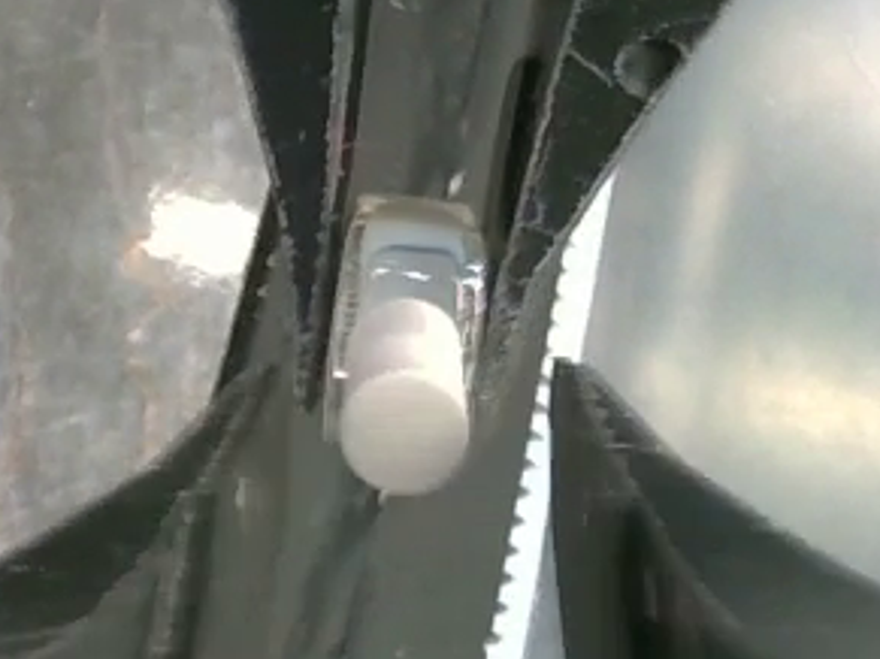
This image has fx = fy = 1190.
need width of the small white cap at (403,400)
1.4 cm wide.

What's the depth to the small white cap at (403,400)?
Roughly 13.6 cm.

